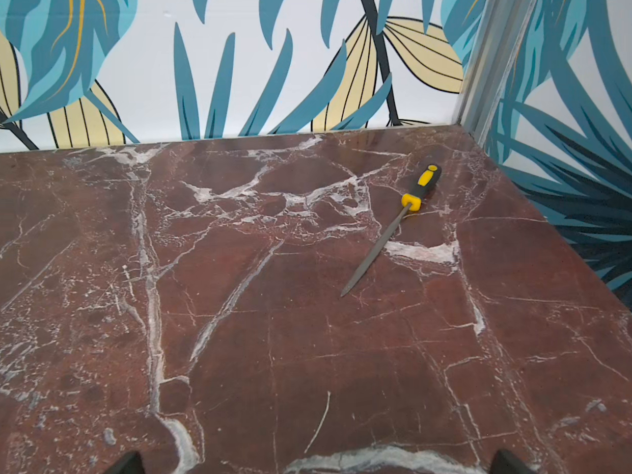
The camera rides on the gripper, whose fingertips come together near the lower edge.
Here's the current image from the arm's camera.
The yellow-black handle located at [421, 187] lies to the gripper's right.
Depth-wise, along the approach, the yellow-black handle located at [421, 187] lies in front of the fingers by 25 centimetres.
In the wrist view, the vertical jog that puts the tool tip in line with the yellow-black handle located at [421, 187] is 1 centimetre up.
